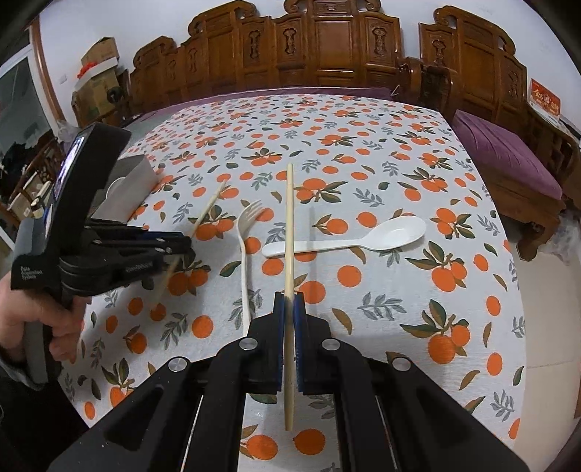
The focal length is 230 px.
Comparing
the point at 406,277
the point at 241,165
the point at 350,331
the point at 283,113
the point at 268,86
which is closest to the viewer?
the point at 350,331

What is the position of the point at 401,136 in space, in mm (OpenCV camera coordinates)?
(200, -182, 346)

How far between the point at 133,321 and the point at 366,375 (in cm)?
22.0

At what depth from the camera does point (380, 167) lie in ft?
0.936

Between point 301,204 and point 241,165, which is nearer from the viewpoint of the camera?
point 301,204

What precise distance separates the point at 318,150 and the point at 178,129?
1.393 ft

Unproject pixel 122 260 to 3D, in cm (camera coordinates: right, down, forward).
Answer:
(-10.6, 1.4, 11.4)

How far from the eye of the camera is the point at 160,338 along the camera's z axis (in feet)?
0.538

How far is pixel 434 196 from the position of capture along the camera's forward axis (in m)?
0.240

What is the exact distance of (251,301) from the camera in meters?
0.183

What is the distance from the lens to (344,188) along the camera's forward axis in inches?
10.31

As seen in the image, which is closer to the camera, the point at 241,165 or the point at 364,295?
the point at 364,295

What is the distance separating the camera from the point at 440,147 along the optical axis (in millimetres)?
322

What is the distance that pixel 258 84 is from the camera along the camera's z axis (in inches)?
44.08

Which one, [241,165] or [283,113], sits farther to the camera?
[283,113]

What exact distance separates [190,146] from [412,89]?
2.009ft

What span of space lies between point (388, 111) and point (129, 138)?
0.518 meters

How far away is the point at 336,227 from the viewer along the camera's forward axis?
0.224 metres

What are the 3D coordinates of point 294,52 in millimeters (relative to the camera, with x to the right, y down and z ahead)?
(25, -1019, 948)

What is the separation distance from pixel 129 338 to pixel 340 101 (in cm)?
61.7

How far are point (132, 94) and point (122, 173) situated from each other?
1.915 meters

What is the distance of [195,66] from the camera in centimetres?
113.5

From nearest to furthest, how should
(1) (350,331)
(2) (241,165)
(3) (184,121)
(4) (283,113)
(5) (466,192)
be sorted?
1. (1) (350,331)
2. (5) (466,192)
3. (2) (241,165)
4. (4) (283,113)
5. (3) (184,121)
